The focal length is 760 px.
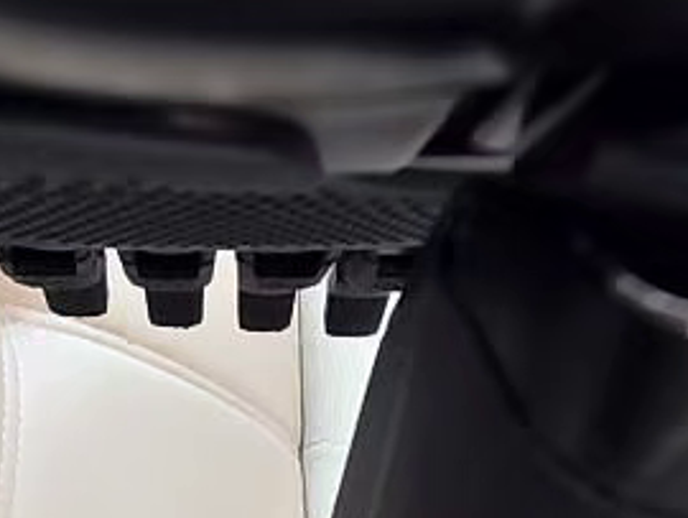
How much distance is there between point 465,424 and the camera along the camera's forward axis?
0.052m

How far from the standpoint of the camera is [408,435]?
0.056 meters

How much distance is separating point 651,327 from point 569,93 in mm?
16

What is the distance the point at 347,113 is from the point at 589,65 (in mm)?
15

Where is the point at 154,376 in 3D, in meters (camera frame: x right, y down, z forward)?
(-0.107, 0.065, 0.416)

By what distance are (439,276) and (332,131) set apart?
0.043ft

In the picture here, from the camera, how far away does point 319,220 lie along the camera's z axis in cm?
6.8

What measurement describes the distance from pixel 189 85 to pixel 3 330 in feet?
1.078

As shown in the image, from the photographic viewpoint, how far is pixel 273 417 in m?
0.506

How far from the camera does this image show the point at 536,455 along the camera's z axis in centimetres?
4.8

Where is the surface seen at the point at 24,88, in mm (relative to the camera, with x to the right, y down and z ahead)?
(-20, -10, 48)

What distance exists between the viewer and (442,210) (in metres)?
0.062

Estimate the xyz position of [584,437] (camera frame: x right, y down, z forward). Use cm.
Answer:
(1.4, 1.1, 4.6)

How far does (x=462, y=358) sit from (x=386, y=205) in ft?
0.051

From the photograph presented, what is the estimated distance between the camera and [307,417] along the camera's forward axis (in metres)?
0.553

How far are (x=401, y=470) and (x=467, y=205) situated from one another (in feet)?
0.065

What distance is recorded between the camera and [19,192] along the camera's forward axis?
62mm

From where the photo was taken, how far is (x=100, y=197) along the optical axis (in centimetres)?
6.4
